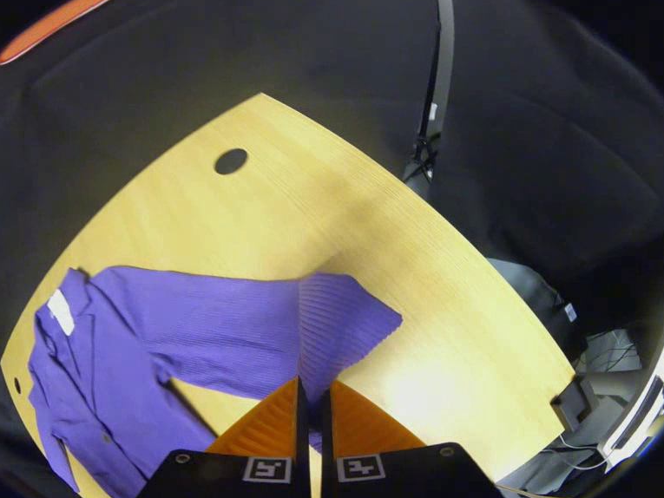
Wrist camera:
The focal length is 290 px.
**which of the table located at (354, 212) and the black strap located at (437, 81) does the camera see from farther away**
The black strap

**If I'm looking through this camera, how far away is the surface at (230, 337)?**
About 273 millimeters

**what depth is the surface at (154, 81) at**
About 265 millimeters

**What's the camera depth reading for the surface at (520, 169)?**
About 600 millimeters

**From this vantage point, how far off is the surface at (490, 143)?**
About 600 millimeters

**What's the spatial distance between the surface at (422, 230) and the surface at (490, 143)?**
About 531 millimeters

